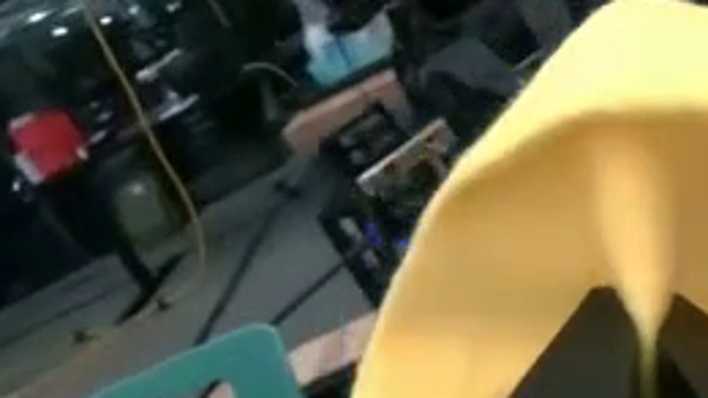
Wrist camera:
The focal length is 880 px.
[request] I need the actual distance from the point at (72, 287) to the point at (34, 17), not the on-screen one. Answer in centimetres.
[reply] roughly 146.5 centimetres
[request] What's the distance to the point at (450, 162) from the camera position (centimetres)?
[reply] Approximately 38.8 centimetres.
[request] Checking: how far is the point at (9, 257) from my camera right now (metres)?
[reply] The point at (9, 257) sits about 5.341 metres away.
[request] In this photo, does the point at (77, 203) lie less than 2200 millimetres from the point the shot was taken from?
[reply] no
